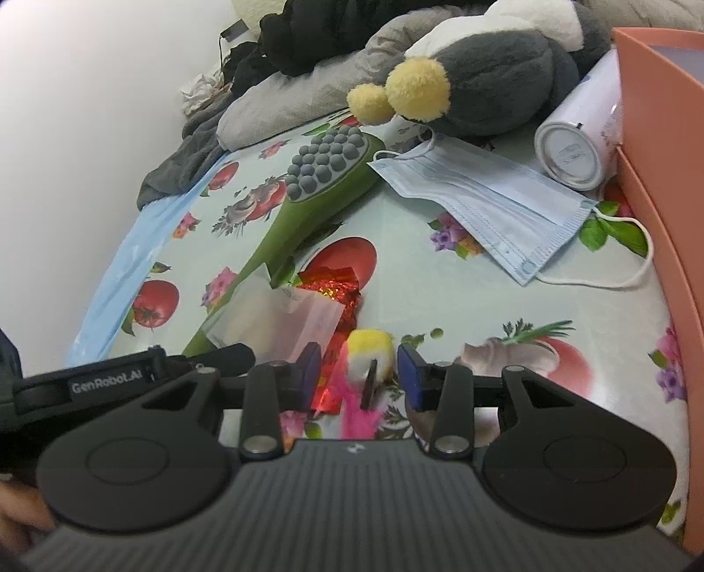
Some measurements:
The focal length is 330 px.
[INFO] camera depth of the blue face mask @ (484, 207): 21 cm
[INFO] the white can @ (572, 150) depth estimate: 18 cm
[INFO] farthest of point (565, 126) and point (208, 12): Point (208, 12)
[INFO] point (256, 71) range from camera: 66 cm
